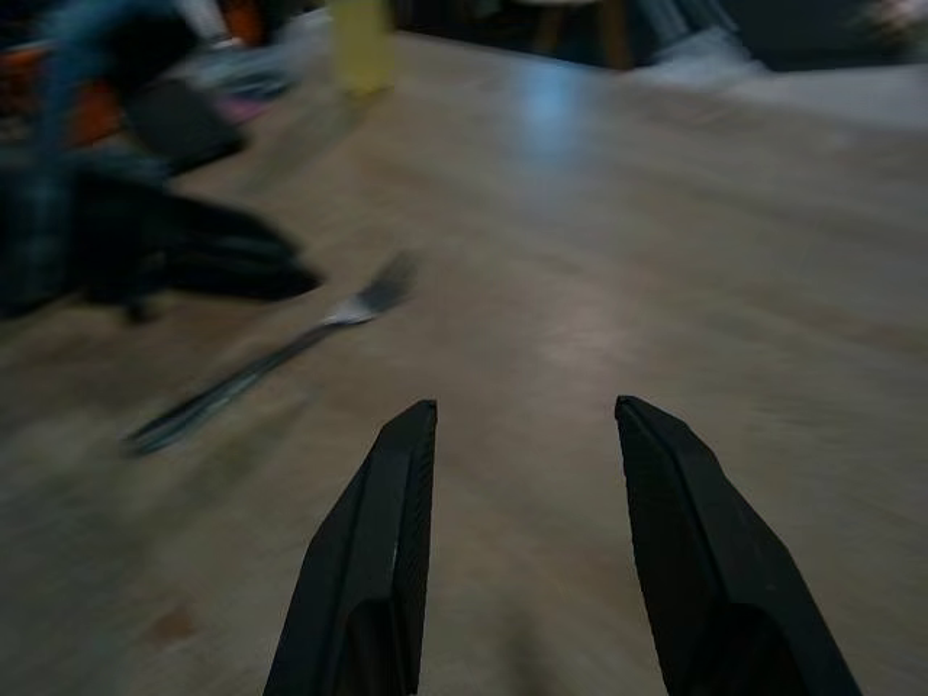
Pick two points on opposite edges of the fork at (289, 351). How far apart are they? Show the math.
Physical span ≈ 16.3 cm
Opposite edges: (136, 455), (414, 268)
Span in the image = √((414 − 136)² + (455 − 268)²) = 335 px
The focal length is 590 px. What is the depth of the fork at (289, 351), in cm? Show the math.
Distance from the camera = focal length × physical span ÷ span in the image = 590 × 16.3 ÷ 335 = 28.7 cm
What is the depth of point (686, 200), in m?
0.35
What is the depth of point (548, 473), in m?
0.23
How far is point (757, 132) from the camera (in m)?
0.40
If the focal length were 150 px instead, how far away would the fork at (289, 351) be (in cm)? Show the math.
Distance from the camera = focal length × physical span ÷ span in the image = 150 × 16.3 ÷ 335 = 7.3 cm
